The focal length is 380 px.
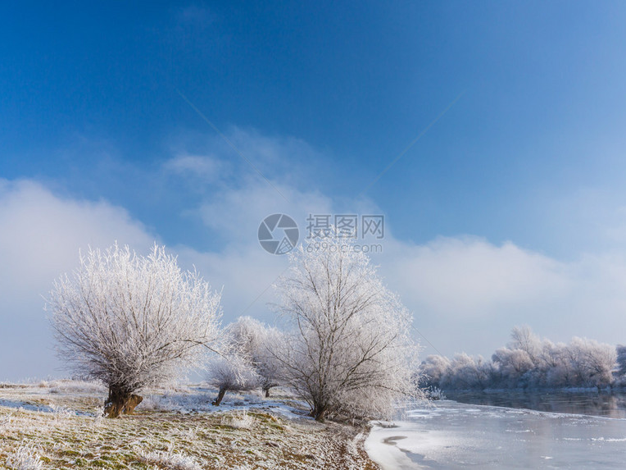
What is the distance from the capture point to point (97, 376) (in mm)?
15458

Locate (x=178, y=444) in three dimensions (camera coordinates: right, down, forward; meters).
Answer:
(-3.43, 5.38, 9.68)

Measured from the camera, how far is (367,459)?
13199 millimetres

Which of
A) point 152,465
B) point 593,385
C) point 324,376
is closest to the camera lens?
point 152,465

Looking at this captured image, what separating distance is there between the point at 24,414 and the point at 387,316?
56.5 feet

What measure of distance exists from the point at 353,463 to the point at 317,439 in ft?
12.0

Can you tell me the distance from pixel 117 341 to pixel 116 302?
1.50m

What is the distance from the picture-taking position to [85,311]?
48.5 ft

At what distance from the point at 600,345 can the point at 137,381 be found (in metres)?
89.3

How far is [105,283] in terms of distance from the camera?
15.0m

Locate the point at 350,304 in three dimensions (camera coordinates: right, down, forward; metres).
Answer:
(2.24, 4.21, 22.43)

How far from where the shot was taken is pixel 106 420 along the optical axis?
11.9 m

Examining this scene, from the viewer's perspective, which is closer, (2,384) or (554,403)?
(2,384)

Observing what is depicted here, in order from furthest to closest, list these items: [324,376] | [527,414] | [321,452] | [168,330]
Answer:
[527,414] > [324,376] > [168,330] > [321,452]

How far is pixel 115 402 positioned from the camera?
1512 cm

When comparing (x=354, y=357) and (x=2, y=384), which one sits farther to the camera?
(x=2, y=384)

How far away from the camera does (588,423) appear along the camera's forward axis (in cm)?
2260

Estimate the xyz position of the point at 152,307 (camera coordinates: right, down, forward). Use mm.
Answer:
(-6446, 2943, 15313)

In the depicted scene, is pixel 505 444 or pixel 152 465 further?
pixel 505 444

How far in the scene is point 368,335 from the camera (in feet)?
73.0

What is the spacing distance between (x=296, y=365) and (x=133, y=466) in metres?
15.9

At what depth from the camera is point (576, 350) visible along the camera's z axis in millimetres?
75080

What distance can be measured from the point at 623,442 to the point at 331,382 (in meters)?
13.4
